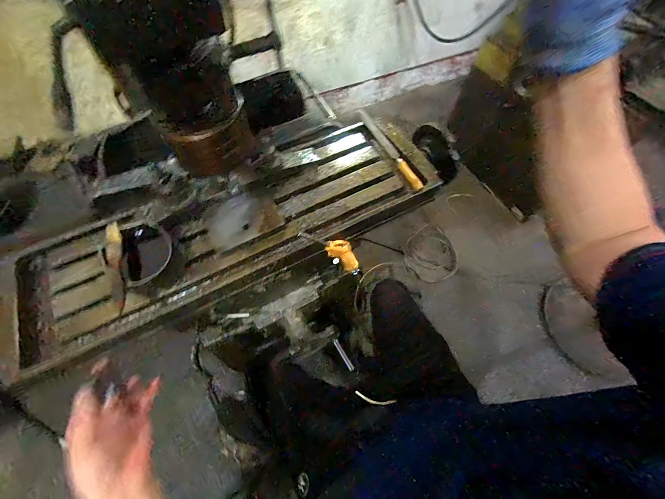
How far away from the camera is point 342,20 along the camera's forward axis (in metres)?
1.545

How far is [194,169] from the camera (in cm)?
50.9

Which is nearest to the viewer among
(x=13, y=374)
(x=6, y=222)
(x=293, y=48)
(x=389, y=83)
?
(x=13, y=374)

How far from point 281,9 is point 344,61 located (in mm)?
445

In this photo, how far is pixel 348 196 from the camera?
1.952 feet

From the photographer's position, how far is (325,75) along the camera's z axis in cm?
174.4

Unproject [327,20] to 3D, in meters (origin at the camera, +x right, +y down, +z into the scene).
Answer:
(-0.027, -1.164, 1.491)

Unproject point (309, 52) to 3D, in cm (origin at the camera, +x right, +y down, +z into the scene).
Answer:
(-12.8, -108.2, 161.0)

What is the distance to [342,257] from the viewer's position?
1.916 ft

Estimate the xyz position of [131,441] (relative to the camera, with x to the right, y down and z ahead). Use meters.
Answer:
(-0.225, 0.214, 0.327)

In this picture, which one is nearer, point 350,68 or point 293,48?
point 293,48

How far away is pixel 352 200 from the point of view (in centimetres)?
59.5

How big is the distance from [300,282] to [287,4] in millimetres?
1423

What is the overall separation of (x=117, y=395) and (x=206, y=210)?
1.015 feet

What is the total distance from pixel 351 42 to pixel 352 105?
0.370 m

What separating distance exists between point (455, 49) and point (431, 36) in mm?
276

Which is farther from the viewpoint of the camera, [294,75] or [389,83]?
[389,83]

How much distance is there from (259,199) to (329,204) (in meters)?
0.136

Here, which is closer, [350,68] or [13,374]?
[13,374]

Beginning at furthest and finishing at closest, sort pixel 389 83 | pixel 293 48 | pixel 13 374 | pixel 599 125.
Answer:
pixel 389 83, pixel 293 48, pixel 13 374, pixel 599 125

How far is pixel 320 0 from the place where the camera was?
1.417 m

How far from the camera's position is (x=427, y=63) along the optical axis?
1774mm

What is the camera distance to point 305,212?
0.570 metres
